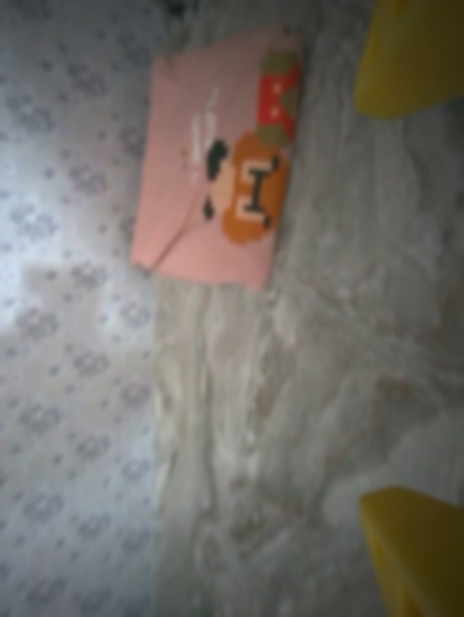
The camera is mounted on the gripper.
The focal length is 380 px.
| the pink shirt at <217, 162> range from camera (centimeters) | 38.4 |
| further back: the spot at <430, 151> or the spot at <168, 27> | spot at <168, 27> |
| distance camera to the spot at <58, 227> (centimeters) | 44.1 |
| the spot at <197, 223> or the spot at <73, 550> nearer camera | spot at <197, 223> |
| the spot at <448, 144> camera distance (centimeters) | 27.2 |
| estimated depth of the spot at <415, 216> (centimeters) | 29.1 |
